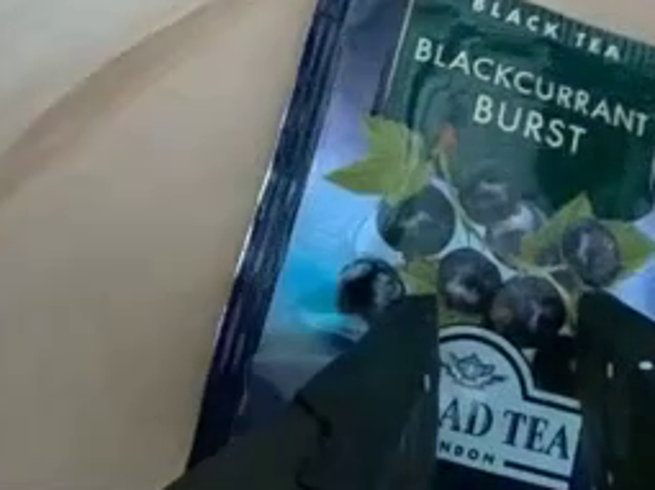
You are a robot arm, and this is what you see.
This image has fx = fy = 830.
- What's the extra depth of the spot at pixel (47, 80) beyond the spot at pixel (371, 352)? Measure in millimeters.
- 23 mm.
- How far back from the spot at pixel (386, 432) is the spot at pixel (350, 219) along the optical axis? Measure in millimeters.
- 38 mm.
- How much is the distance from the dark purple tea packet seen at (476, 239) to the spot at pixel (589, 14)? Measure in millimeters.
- 40 mm.
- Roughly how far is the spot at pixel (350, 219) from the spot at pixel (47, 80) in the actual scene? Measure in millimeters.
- 42 mm.
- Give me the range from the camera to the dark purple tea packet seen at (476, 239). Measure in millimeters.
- 109 mm.
